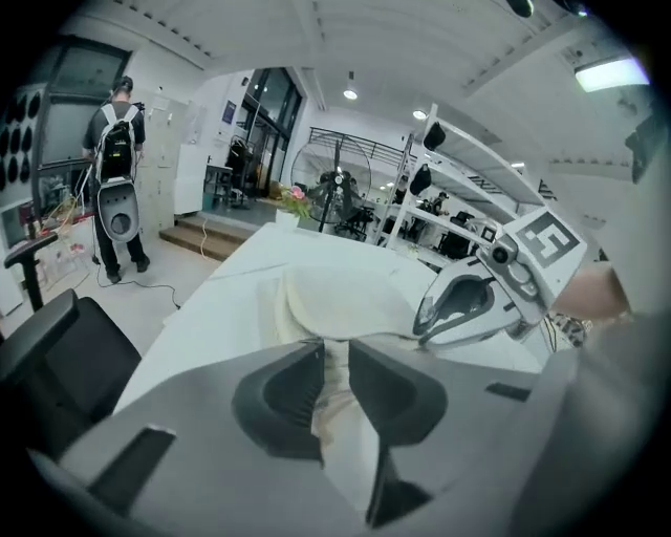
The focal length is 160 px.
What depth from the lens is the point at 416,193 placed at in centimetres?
117.8

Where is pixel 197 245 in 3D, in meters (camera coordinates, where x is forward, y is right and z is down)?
(1.501, -1.611, -0.221)

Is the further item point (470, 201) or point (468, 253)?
point (468, 253)

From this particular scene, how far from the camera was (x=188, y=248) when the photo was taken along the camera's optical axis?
1516 millimetres

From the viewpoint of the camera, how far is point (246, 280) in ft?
0.770

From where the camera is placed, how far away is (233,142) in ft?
8.522

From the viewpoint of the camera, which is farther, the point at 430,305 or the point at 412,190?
the point at 412,190

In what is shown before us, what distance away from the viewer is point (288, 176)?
5795 mm

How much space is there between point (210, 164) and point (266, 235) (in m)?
3.382

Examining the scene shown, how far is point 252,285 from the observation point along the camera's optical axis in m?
0.228

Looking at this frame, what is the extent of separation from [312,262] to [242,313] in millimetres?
212

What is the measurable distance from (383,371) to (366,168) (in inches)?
64.76

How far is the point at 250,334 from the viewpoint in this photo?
15.2cm

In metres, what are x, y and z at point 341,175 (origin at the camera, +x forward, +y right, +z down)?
(1.244, 0.051, -0.762)

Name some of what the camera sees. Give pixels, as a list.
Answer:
- backpack [113,135]

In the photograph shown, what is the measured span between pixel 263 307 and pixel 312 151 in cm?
139.0

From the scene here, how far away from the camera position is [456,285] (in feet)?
0.497

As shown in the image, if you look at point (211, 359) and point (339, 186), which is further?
point (339, 186)
